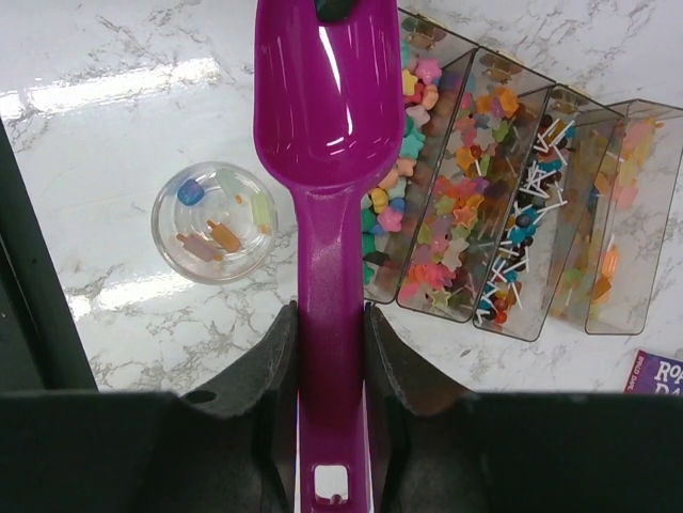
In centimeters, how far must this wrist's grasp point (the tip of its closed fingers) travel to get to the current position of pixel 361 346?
1.7

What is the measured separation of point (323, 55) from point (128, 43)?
0.252m

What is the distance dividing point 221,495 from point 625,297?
0.569 meters

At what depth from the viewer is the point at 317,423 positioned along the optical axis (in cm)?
12.9

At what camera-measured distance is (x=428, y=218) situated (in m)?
0.406

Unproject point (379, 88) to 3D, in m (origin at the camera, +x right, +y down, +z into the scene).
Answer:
(0.015, -0.066, 0.162)

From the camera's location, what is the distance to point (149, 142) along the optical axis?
352 millimetres

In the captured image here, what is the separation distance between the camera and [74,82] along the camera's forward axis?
33.3 centimetres

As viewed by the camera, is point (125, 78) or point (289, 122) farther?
point (125, 78)

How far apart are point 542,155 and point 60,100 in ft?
1.459

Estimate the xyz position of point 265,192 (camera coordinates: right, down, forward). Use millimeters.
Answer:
(-68, -59, 380)

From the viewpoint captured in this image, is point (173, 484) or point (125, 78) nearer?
point (173, 484)

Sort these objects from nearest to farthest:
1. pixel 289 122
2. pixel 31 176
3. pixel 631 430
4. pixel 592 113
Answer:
pixel 631 430 → pixel 289 122 → pixel 31 176 → pixel 592 113

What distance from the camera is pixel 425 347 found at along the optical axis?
0.445 m

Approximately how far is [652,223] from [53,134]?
62.6cm

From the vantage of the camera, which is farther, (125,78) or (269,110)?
(125,78)

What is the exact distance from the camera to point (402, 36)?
1.193ft

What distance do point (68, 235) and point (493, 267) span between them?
0.394 m

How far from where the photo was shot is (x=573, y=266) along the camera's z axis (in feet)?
1.502

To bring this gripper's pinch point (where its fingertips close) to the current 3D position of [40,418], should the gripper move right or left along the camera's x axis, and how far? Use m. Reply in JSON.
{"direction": "left", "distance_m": 0.021}

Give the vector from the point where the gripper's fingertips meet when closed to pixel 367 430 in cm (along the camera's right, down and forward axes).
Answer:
(1.1, 3.5, -1.4)

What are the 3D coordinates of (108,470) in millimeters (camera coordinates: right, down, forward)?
(-17, 16, 30)

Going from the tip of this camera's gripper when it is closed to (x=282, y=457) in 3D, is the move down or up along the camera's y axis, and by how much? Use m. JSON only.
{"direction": "down", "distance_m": 0.021}

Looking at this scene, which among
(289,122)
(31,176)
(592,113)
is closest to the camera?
(289,122)

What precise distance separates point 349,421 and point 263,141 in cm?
10.4

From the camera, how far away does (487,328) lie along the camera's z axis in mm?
423

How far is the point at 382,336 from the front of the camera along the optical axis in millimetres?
110
